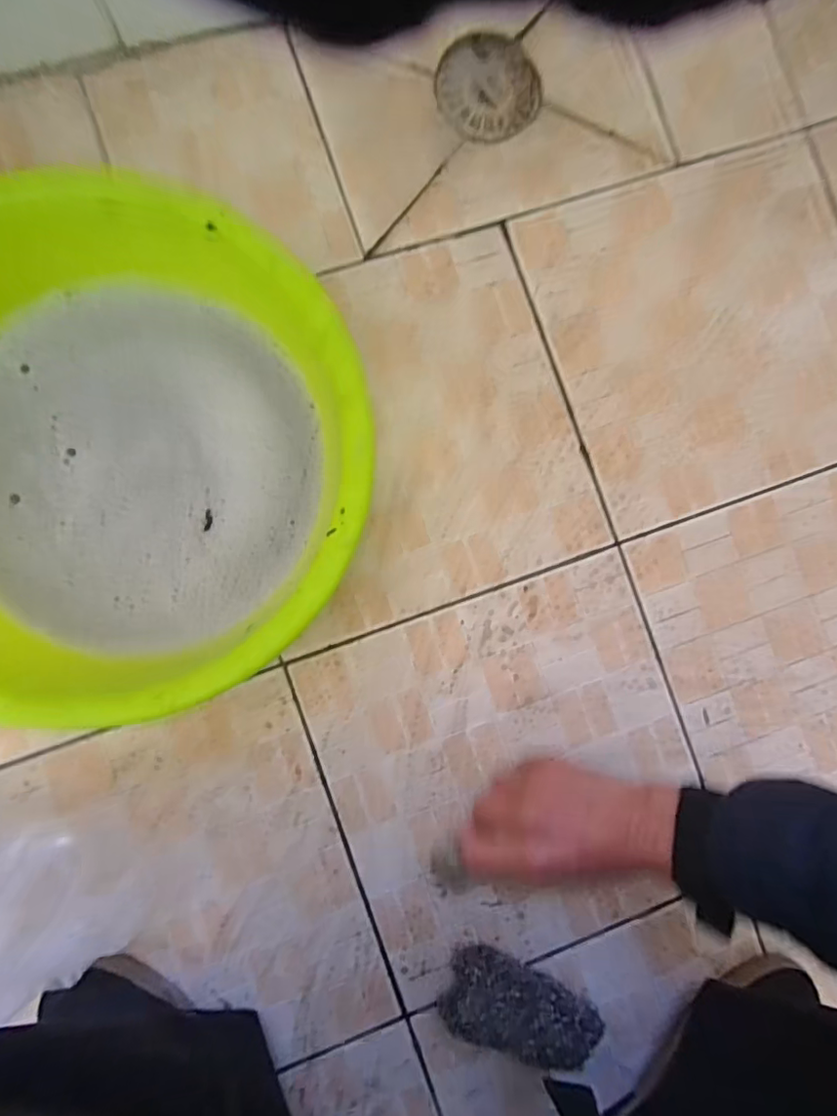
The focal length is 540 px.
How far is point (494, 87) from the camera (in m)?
0.495
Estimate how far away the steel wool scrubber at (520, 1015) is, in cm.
42.5
